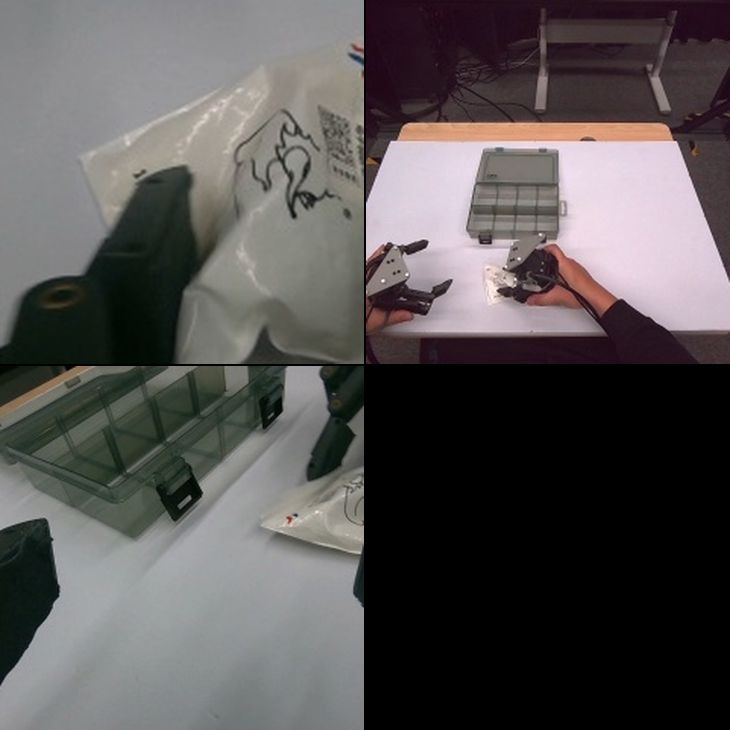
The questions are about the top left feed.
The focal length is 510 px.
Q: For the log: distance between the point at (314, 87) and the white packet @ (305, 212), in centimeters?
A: Roughly 3 cm.
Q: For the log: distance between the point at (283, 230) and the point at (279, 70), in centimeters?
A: Roughly 4 cm.
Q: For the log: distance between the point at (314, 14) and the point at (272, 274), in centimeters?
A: Roughly 9 cm.
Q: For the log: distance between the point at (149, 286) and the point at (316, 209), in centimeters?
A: Roughly 3 cm.
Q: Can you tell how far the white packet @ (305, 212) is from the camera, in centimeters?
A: Roughly 8 cm.
